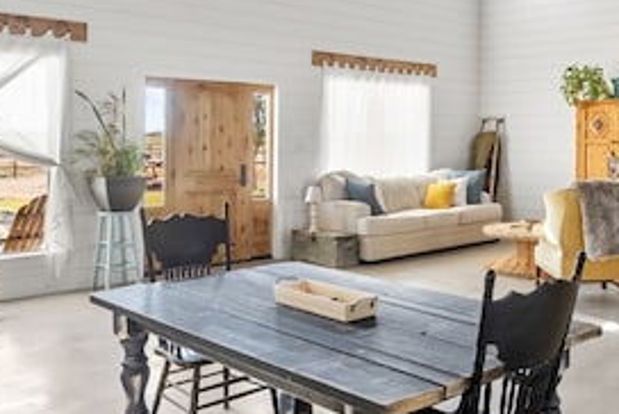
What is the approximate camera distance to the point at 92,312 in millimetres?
5917

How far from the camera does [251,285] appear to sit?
331 centimetres

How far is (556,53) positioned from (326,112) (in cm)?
292

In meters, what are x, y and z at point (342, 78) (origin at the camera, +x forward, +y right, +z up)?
(8.06, 0.37, 1.41)

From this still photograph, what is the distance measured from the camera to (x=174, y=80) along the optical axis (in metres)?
7.10

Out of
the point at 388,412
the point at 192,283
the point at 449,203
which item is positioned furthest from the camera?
the point at 449,203

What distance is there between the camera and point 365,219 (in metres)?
7.46

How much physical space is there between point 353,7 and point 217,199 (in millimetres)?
2552

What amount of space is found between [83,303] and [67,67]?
1891 millimetres

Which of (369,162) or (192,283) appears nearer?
(192,283)

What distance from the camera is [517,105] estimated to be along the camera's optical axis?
8.95 metres

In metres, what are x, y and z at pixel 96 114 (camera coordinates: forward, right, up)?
(6.59, -1.72, 0.80)

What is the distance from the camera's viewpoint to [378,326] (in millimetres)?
2613

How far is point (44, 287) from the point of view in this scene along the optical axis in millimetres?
6568

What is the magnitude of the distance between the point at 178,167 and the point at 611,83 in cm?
467

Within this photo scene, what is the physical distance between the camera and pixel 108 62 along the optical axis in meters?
6.64

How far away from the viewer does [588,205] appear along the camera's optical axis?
5.18 m

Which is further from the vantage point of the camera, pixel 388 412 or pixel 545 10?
pixel 545 10

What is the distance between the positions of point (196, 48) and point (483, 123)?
405 cm

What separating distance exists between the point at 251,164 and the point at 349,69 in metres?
1.51

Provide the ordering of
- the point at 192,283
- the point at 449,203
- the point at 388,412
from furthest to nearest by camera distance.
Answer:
the point at 449,203
the point at 192,283
the point at 388,412

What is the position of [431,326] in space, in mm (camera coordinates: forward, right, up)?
(2579, 427, -406)
